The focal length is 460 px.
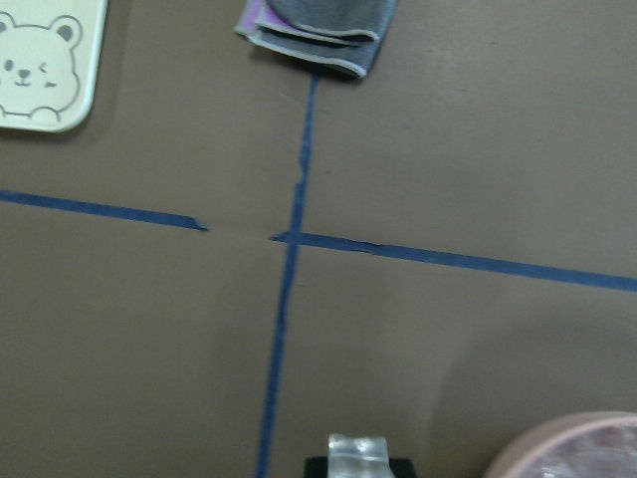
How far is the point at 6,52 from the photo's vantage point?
1.384 feet

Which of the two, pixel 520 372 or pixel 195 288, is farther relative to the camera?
pixel 195 288

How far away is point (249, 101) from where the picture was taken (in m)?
0.394

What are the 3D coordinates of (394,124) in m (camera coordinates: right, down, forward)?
(0.062, -0.092, 0.378)

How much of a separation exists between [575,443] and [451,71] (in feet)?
0.944

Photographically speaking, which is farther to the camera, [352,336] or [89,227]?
[89,227]

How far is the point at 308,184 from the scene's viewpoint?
382 millimetres

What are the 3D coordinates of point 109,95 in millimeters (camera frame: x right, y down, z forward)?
(-187, -127, 409)

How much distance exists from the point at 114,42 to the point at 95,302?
0.232 metres

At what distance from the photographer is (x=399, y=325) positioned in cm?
36.5

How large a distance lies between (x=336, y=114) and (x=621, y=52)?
22.9cm

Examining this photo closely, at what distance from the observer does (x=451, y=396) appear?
35.5 centimetres

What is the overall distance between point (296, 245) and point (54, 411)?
25.3 cm

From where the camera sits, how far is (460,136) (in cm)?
37.1

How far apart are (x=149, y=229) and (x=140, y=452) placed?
186 mm

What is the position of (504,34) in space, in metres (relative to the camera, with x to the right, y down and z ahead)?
(0.150, -0.165, 0.373)

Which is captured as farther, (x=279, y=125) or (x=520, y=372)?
(x=279, y=125)

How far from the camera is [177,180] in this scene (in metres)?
0.396

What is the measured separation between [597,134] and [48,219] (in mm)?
465

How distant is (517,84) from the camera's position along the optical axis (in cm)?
36.9

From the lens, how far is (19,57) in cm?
42.0
